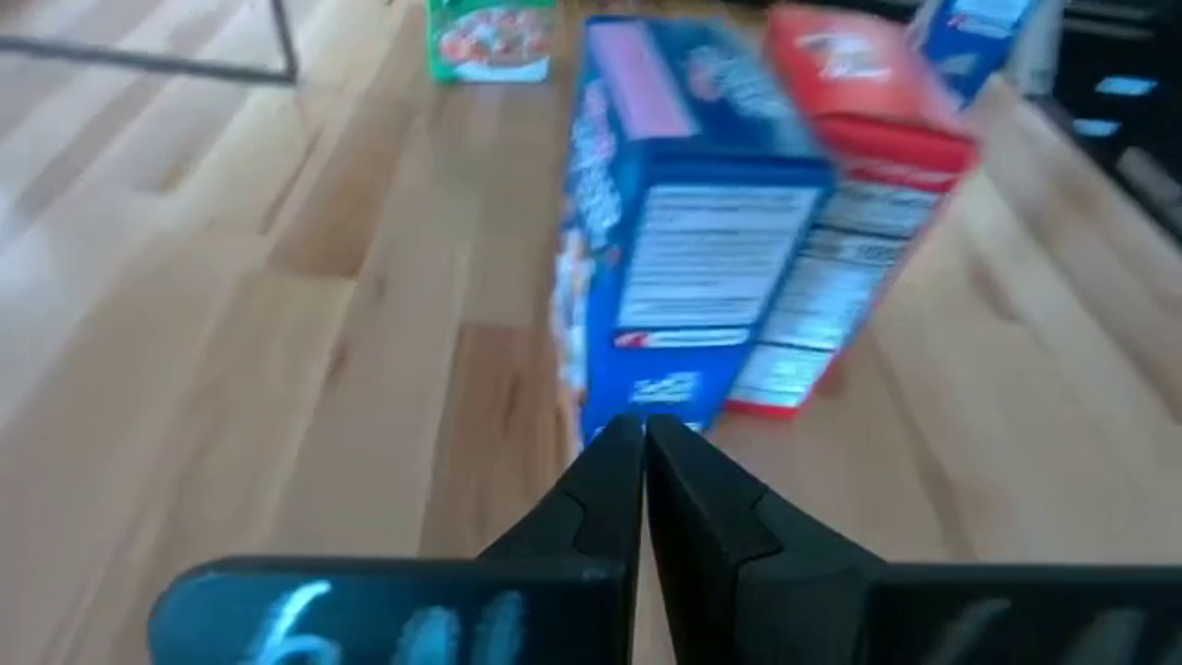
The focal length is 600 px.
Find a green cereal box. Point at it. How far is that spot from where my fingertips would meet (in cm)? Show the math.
Where the fingertips would meet: pixel (650, 443), depth ≈ 11.0 cm
Green cereal box: pixel (490, 36), depth ≈ 35.0 cm
Forward = object depth − fingertip depth = 35.0 − 11.0 = 24.0 cm
Right of the fingertips ≈ -7.2 cm
Down from the fingertips ≈ -19.7 cm
Distance = √(forward² + right² + down²) = √(24.0² + (-7.2)² + (-19.7)²) = 31.9 cm
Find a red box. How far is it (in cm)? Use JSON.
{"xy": [872, 98], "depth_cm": 14.9}
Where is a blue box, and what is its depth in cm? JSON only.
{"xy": [699, 169], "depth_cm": 11.9}
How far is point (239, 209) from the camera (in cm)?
26.8
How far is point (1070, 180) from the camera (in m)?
0.395
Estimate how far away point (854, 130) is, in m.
0.143
